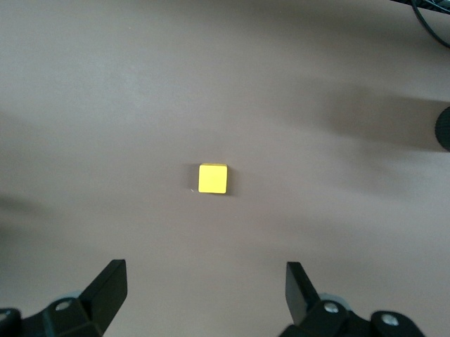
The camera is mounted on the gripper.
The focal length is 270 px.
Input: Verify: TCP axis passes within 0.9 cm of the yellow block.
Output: No.
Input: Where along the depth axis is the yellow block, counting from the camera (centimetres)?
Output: About 49.0 cm.
